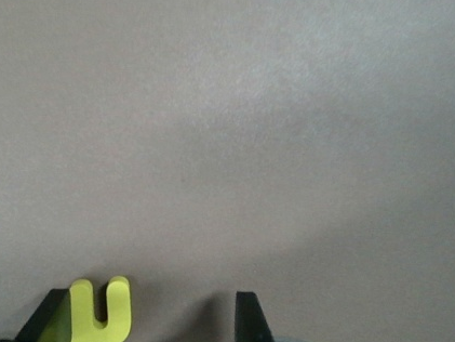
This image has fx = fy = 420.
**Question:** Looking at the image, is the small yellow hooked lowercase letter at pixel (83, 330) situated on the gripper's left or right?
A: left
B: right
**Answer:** A

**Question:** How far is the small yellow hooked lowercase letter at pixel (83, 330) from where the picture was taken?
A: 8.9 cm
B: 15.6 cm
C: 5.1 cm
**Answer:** B

